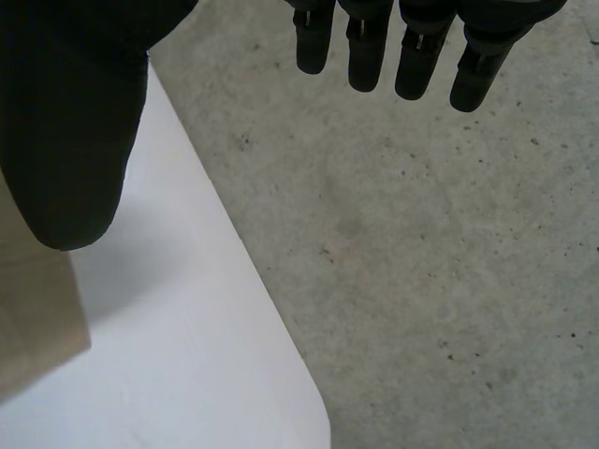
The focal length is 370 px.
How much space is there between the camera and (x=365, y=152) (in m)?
0.537

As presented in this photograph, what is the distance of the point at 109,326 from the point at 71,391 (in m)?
0.046

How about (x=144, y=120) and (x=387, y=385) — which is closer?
(x=144, y=120)

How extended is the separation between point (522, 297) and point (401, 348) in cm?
19.3

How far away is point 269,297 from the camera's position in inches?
22.39

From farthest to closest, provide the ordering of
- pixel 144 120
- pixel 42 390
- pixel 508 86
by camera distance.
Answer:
pixel 508 86 > pixel 144 120 > pixel 42 390

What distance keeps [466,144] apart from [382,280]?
0.231 metres

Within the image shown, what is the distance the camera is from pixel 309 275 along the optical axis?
566 millimetres

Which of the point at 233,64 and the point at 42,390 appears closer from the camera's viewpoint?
the point at 42,390

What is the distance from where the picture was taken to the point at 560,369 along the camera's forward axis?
0.551 meters

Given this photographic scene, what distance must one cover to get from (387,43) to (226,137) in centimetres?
26.7

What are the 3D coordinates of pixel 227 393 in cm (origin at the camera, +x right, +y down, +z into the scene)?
(-5.7, 14.4, 30.8)

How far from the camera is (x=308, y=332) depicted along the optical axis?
577 mm

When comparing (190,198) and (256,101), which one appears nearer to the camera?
(190,198)

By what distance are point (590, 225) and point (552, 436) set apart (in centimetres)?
32.9

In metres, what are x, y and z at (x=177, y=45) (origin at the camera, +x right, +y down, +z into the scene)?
(-0.176, -0.261, 0.542)

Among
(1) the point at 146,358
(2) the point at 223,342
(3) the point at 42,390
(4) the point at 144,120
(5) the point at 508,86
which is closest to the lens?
(3) the point at 42,390

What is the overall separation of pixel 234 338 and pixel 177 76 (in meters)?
0.396

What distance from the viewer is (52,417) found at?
158mm

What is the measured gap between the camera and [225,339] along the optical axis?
348 mm

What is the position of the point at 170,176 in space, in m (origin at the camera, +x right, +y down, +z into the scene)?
(-0.140, -0.050, 0.410)

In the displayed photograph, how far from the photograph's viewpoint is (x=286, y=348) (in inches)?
20.92

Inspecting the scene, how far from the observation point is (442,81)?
517 millimetres
